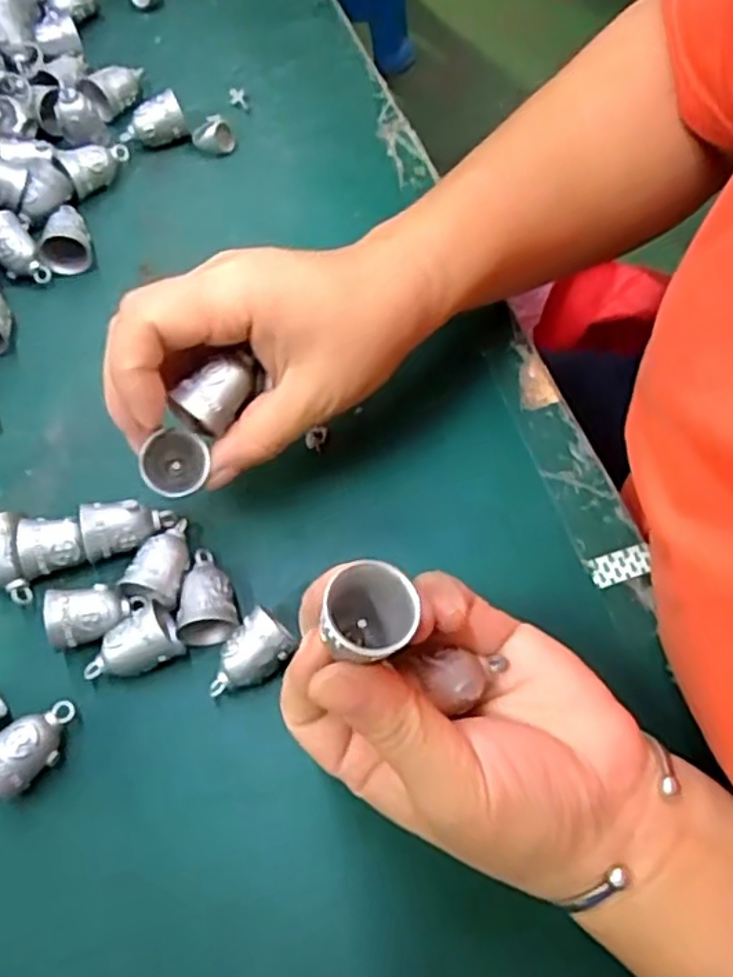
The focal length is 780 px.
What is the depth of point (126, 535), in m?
0.32
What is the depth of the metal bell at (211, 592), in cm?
31.8
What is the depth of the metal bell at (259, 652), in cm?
30.5
